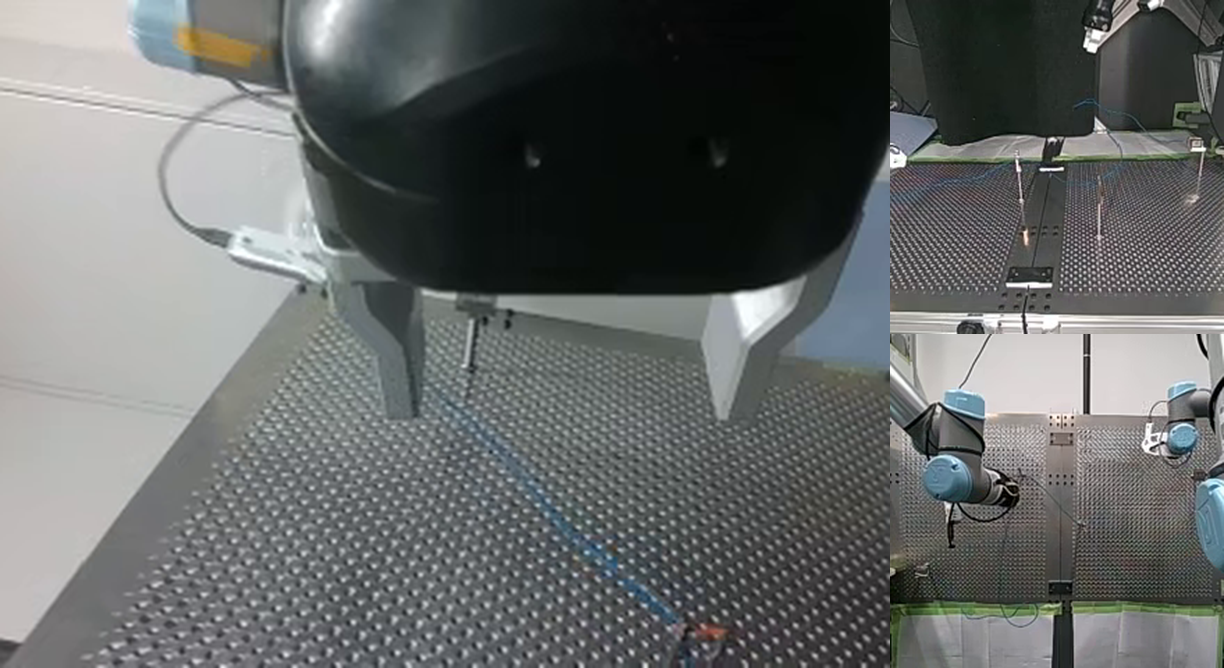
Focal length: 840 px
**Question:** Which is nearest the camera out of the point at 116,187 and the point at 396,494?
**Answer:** the point at 396,494

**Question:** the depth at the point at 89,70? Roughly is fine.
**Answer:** around 1.7 meters

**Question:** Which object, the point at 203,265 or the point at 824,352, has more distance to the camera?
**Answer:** the point at 203,265

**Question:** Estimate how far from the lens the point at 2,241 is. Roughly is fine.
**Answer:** around 1.8 meters

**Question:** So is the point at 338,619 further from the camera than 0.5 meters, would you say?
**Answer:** yes

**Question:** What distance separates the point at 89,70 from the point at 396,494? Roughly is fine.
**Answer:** around 1.3 meters

